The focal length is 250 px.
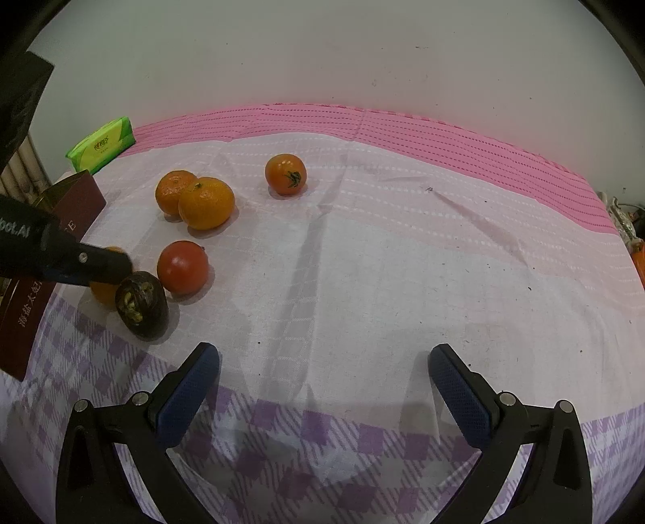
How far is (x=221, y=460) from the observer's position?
7.8cm

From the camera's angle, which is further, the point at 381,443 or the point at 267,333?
the point at 267,333

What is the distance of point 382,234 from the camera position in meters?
0.151

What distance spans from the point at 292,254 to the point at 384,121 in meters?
0.261

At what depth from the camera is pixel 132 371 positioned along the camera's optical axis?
0.099 metres

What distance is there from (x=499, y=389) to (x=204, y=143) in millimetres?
365

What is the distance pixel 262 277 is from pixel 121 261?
86mm

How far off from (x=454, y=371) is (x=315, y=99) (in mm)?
396

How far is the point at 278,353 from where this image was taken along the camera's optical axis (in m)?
0.110

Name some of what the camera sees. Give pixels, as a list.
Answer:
- held orange (103, 292)

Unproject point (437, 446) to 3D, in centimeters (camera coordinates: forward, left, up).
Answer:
(8.2, -5.0, -7.7)

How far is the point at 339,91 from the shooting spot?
0.994 feet

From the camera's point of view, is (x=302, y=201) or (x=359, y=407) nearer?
(x=359, y=407)

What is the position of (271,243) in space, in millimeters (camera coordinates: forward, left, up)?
(152, 33, 18)

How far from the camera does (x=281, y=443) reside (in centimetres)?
8.6

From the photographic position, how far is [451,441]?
82mm

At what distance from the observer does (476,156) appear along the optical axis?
0.245 meters

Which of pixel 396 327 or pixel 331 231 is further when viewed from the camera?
pixel 331 231
